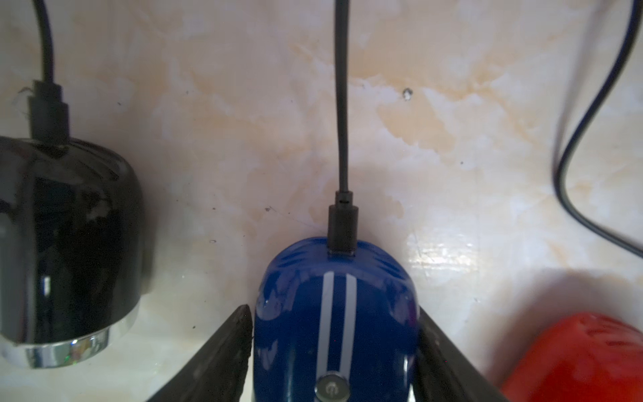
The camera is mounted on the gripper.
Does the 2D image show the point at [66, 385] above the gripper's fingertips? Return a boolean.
false
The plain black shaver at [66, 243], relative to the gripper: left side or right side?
left
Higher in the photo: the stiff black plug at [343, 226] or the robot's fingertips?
the stiff black plug at [343, 226]
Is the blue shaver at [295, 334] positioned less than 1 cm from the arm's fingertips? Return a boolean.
false
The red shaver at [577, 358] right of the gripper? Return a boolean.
true
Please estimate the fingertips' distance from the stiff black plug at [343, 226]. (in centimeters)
4.6 cm
